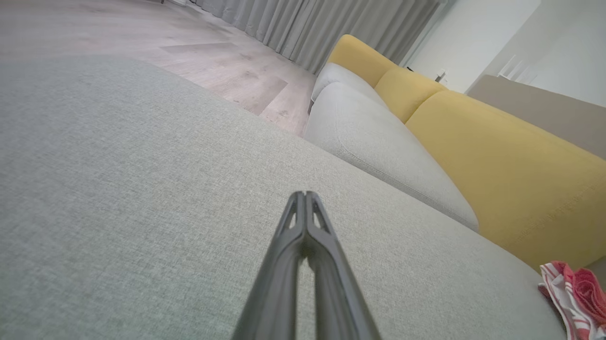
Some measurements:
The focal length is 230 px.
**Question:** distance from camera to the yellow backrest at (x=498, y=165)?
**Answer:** 0.796 m

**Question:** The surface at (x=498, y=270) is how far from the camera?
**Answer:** 0.361 m

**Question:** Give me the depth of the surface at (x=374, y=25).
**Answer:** 3.020 m

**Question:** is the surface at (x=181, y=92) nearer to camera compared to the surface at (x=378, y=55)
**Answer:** yes

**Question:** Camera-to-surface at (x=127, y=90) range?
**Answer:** 0.256 m

